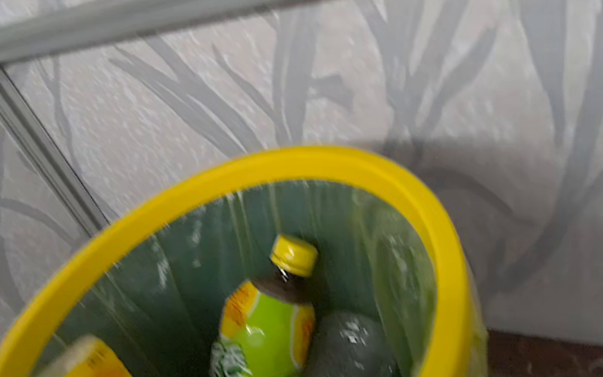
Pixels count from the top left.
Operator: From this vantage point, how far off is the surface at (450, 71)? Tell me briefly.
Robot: 43.7 cm.
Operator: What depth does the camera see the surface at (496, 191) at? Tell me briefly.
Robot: 48.8 cm or so.
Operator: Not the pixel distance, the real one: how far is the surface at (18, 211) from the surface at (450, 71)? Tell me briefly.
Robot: They're about 64.6 cm apart.
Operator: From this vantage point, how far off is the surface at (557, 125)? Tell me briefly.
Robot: 42.4 cm, roughly.
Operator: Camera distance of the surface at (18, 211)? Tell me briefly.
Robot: The surface at (18, 211) sits about 76.8 cm away.
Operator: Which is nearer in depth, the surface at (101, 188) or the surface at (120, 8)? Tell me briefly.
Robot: The surface at (120, 8), it seems.
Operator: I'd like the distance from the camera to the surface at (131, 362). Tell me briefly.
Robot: About 36.9 cm from the camera.
